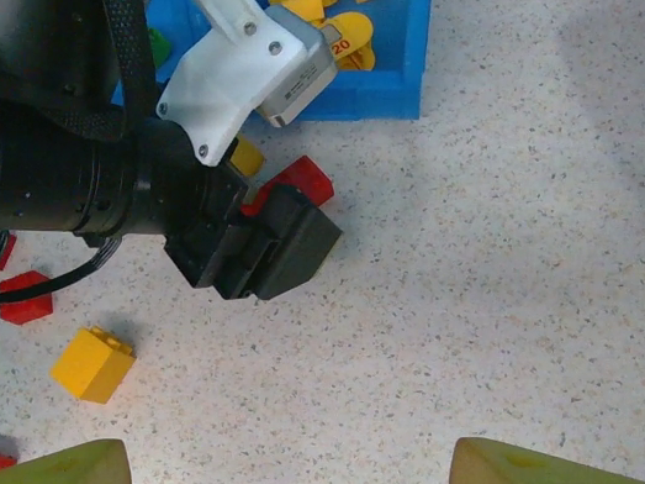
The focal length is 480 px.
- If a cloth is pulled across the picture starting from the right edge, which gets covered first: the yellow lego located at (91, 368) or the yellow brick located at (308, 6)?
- the yellow brick
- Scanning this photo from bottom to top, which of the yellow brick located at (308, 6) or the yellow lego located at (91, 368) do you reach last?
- the yellow brick
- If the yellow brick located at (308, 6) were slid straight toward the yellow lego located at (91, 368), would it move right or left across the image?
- left
